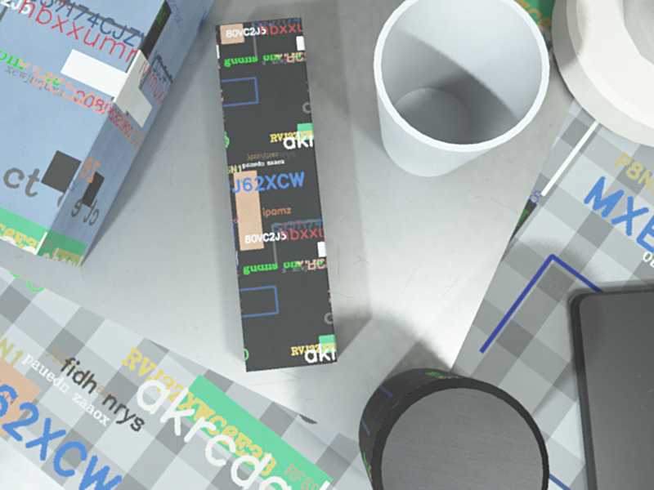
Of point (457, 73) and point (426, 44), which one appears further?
point (457, 73)

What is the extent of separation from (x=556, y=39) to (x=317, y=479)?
0.285m

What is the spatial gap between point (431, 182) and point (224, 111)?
125 mm

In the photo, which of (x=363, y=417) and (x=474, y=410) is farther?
(x=363, y=417)

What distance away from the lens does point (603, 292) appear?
0.417 metres

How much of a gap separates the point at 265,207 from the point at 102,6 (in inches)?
5.07

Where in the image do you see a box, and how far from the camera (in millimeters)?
[275,196], 391 millimeters

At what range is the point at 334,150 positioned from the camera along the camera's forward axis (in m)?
0.434

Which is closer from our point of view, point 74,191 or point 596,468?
point 74,191

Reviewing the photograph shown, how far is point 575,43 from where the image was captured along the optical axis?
40.9 centimetres

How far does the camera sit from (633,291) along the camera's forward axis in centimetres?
41.7

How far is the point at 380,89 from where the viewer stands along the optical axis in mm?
330

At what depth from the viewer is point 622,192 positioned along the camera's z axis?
17.11 inches

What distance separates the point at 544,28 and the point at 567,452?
0.246 m

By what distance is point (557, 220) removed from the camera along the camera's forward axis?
432 mm

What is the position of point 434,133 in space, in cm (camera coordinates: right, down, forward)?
(6.2, -6.4, 43.2)

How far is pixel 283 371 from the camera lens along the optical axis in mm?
418

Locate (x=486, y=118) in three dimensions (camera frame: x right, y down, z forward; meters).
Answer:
(0.086, -0.069, 0.406)
